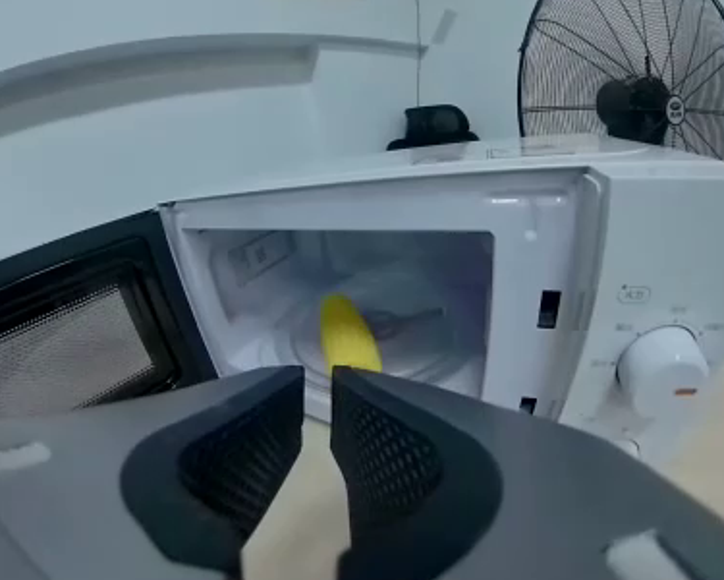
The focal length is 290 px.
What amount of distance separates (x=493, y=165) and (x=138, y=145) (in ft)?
3.600

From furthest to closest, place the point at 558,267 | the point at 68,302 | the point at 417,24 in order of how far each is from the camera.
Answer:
the point at 417,24 > the point at 68,302 > the point at 558,267

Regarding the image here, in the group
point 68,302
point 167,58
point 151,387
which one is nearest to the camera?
point 68,302

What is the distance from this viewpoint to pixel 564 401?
0.139 meters

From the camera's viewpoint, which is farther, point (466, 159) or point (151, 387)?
point (151, 387)

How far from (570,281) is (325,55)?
1.230 meters

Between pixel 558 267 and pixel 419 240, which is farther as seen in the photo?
pixel 419 240

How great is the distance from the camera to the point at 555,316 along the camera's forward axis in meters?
0.149

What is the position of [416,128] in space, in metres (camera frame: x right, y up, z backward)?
(0.260, 0.709, -1.173)

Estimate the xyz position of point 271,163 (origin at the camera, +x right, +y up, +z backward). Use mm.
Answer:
(-359, 499, -1045)

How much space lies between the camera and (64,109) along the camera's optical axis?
1.743ft

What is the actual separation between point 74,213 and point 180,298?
887mm

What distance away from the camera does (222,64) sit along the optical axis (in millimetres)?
787

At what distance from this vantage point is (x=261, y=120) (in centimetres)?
95.9

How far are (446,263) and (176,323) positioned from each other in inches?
14.54

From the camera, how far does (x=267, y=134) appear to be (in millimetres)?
992

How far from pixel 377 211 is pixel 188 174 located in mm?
1010

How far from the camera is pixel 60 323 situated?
0.193 m

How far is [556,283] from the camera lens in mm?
140

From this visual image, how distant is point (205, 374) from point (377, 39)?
137.4cm

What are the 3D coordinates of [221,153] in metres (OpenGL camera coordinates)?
(-0.519, 0.492, -0.914)

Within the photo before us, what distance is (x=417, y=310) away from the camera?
0.395 metres

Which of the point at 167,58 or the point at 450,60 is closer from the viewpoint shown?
the point at 167,58
